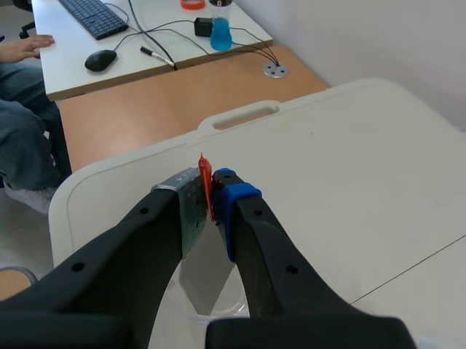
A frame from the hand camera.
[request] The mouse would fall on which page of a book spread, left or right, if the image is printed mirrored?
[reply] Right
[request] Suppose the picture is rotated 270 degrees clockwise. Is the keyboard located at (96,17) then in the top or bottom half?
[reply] Bottom
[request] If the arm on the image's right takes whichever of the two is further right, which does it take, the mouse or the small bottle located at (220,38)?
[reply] The small bottle
